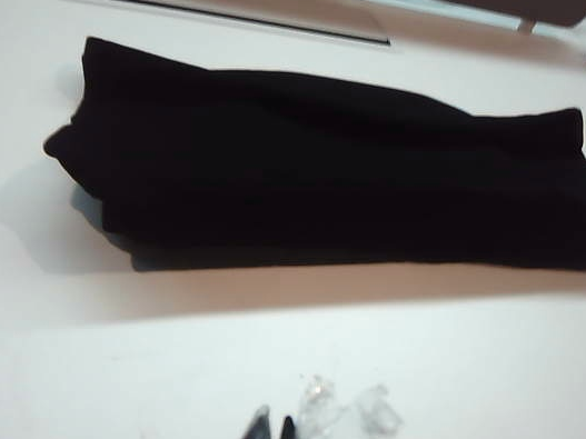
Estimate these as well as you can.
Between the spot at column 148, row 283 and the shirt near column 338, row 177, the distance is 13 cm.
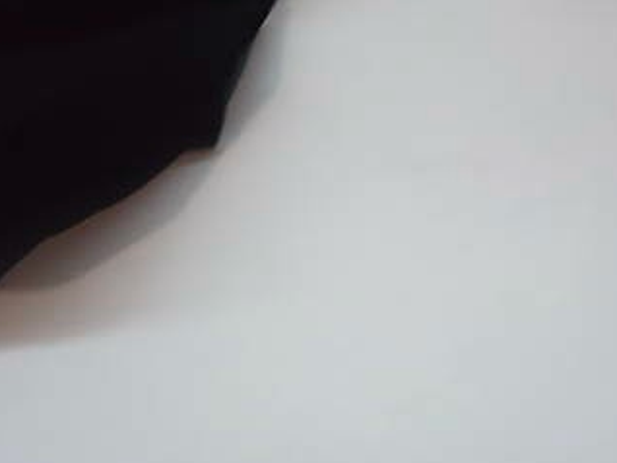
Between the spot at column 443, row 33 and the spot at column 130, row 425, the distance is 19 cm.
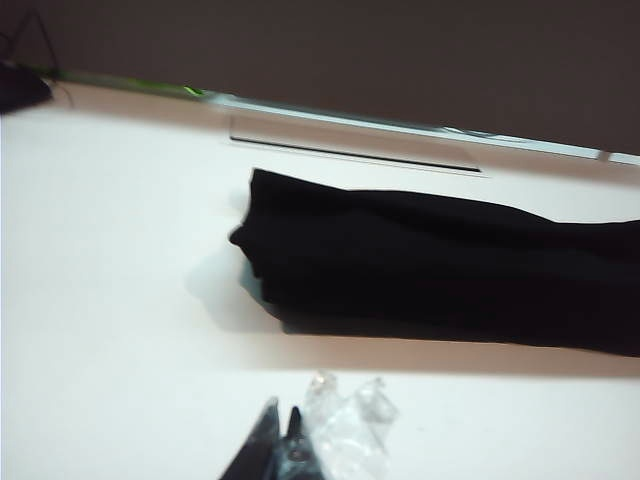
Between the spot at column 393, row 172 and the T-shirt near column 449, row 270, the distance is 26 cm.
